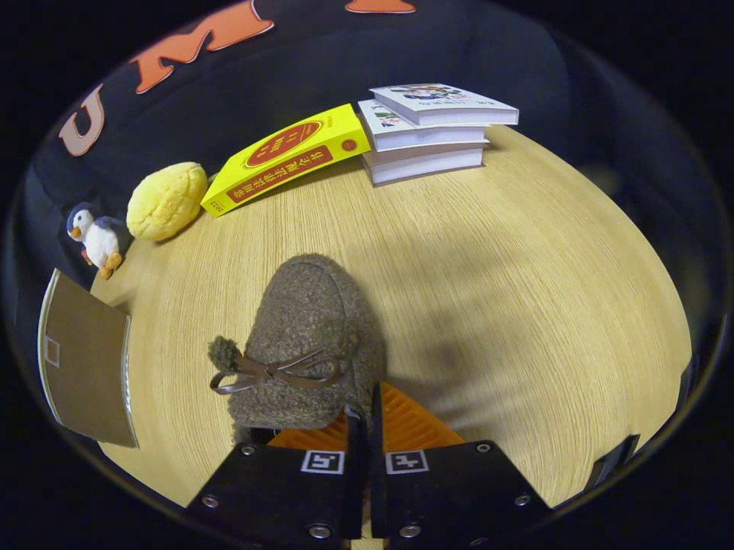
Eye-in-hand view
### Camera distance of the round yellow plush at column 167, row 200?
In camera coordinates, the round yellow plush at column 167, row 200 has a depth of 11.0 in.

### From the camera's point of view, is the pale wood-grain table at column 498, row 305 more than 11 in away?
nope

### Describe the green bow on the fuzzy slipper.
The bow on the fuzzy slipper is brown, not green.

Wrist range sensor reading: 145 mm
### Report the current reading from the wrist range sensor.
The wrist range sensor reads 145 mm.

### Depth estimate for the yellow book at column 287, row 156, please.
The estimated depth of the yellow book at column 287, row 156 from the camera is 10.8 in.

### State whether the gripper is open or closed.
The gripper looks closed, or very nearly so, with its two jaws close together.

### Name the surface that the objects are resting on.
A light wood-grain tabletop

